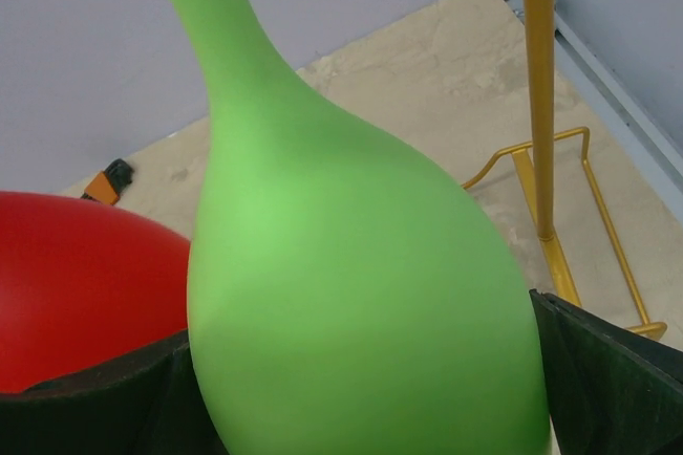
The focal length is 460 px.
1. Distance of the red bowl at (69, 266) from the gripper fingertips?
roughly 0.09 metres
